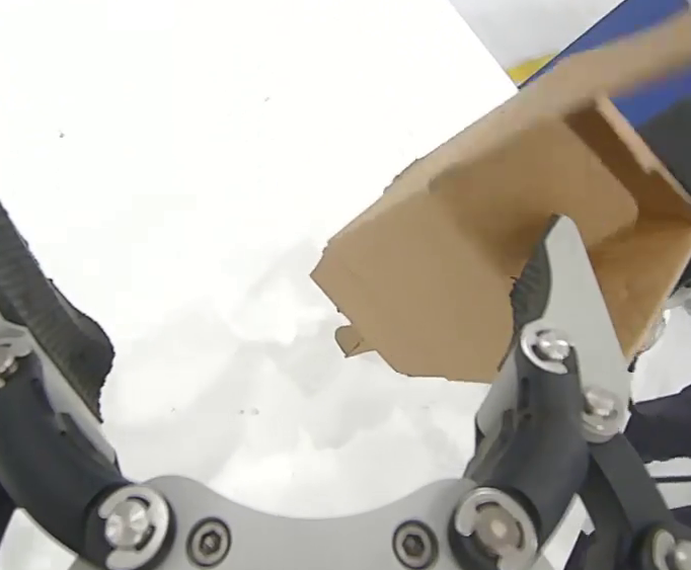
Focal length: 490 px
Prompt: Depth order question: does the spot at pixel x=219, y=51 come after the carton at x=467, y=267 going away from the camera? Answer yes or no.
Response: yes

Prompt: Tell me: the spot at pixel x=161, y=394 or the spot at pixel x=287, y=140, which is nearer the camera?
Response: spot at pixel x=161, y=394

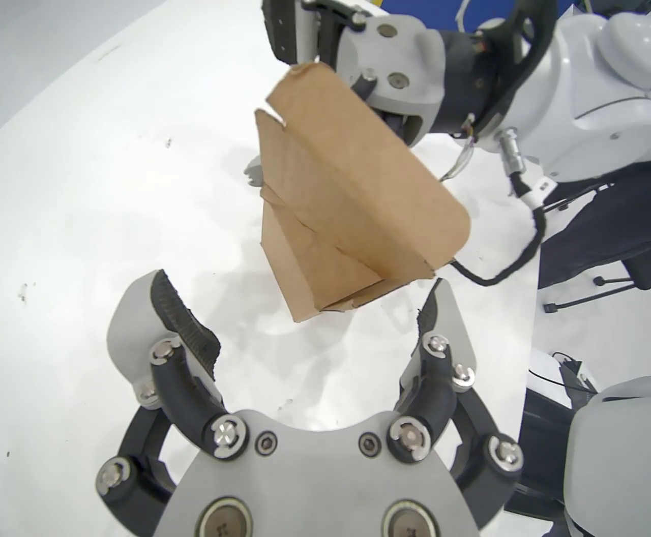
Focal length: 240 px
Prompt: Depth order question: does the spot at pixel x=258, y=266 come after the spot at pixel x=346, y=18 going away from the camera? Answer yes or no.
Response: yes

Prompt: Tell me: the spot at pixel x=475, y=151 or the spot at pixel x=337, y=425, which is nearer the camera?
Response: spot at pixel x=337, y=425

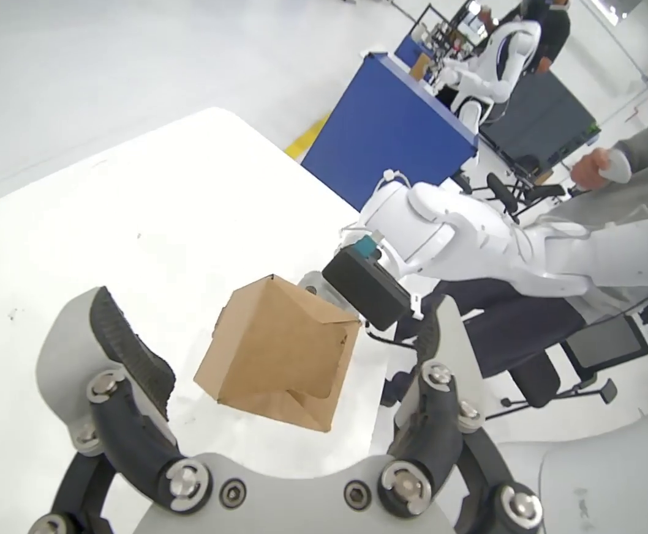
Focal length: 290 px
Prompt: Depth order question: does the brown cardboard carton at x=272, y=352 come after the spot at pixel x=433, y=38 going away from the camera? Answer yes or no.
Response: no

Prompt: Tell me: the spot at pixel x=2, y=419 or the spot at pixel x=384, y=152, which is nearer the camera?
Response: spot at pixel x=2, y=419

